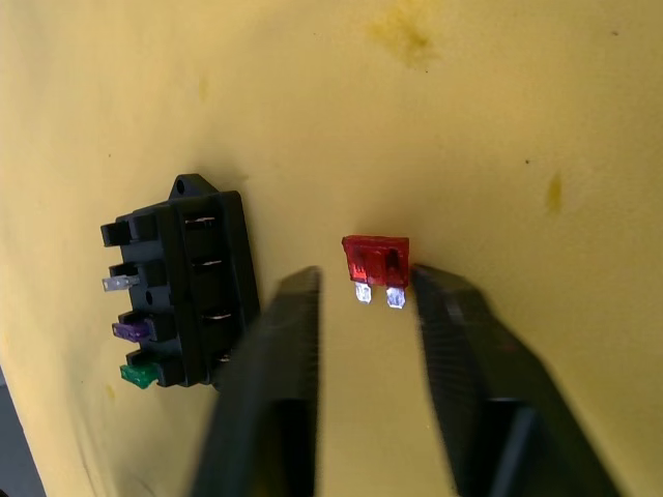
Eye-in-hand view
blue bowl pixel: not in view
